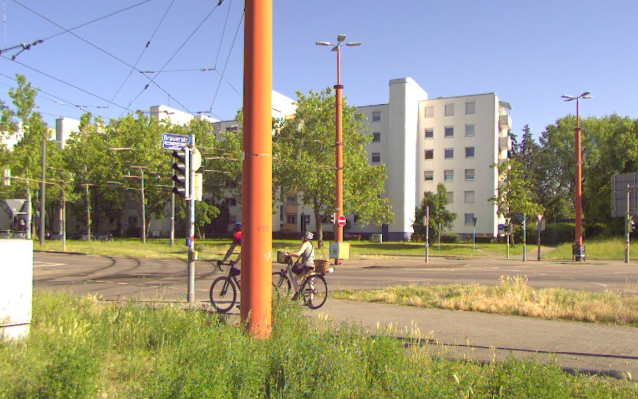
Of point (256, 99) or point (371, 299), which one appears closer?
point (256, 99)

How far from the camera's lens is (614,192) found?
143 feet

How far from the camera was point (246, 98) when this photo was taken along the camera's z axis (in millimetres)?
7652

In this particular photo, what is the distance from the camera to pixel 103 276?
19.5m

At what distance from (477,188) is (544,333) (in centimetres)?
6525

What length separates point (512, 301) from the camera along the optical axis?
1160cm

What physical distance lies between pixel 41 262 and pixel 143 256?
6.76 m

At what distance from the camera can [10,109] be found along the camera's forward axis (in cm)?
4343

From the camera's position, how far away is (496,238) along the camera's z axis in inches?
2480

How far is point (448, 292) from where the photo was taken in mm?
12524

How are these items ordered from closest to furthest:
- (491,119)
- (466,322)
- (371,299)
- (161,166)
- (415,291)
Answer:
(466,322)
(371,299)
(415,291)
(161,166)
(491,119)

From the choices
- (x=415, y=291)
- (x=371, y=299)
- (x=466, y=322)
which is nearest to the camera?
(x=466, y=322)

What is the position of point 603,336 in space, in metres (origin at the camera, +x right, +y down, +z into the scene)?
(4.24, 1.96, 8.33)

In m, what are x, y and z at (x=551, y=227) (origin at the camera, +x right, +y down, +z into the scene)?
(26.87, 3.22, 65.12)

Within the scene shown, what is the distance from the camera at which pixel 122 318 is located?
24.9 ft

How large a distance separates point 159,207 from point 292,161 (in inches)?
1160

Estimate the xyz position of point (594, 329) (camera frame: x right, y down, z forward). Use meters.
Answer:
(4.38, 2.01, 8.91)

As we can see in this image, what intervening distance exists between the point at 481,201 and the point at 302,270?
206 feet

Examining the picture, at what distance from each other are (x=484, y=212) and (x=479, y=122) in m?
11.1

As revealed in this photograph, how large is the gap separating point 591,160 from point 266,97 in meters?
82.1

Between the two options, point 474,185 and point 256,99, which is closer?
point 256,99

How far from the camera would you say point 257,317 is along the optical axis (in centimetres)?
743

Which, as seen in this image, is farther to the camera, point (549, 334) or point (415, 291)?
point (415, 291)
